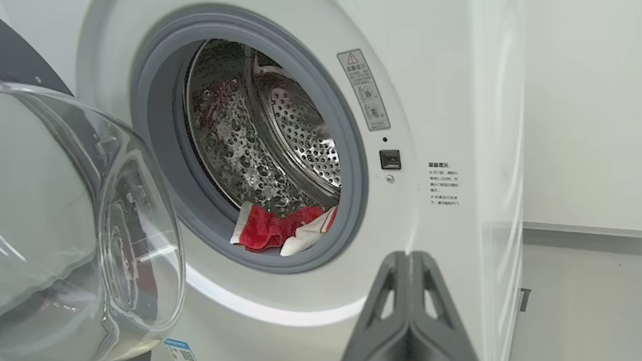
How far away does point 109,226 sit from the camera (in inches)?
15.87

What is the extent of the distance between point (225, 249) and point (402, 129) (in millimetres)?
319

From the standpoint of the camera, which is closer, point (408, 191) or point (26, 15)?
point (408, 191)

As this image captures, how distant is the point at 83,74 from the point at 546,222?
3.015ft

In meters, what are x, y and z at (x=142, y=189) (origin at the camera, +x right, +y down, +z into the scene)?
(-0.172, 0.012, 0.457)

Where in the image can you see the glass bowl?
[14, 235]

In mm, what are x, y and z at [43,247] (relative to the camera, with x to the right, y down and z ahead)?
(-203, 51, 347)

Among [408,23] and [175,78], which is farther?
[175,78]

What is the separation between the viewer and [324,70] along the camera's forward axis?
437mm

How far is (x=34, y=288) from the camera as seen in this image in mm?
333

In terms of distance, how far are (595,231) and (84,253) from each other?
0.992 meters

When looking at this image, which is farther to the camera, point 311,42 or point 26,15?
point 26,15

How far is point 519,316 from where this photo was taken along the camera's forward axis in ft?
2.637

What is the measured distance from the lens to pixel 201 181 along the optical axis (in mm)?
643

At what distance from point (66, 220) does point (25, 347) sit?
3.90 inches

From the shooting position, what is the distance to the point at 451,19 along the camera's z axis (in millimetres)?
350

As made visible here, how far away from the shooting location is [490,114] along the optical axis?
0.383 meters

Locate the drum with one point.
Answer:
(271, 141)

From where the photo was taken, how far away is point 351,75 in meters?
0.426
